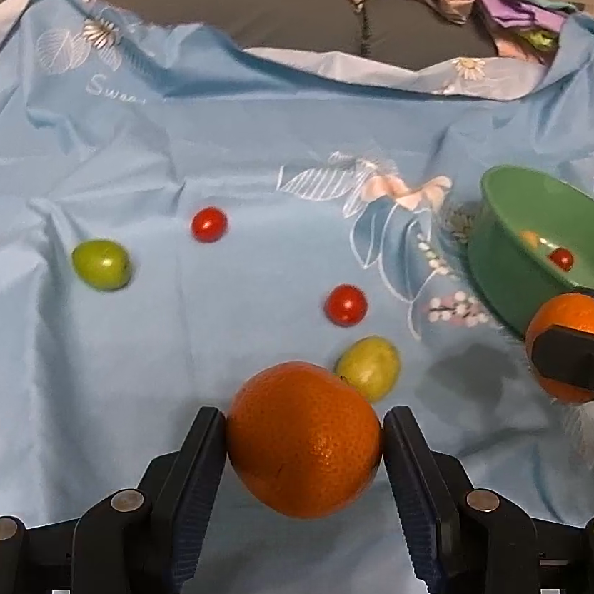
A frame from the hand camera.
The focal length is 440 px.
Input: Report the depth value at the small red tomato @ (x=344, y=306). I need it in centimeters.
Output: 28.6 centimeters.
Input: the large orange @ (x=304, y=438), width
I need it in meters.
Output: 0.041 meters.
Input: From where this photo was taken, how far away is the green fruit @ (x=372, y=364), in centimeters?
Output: 24.1 centimeters.
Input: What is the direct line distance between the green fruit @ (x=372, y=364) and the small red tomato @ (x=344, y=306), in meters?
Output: 0.057 meters.
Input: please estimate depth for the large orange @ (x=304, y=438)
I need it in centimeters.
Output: 10.0 centimeters.
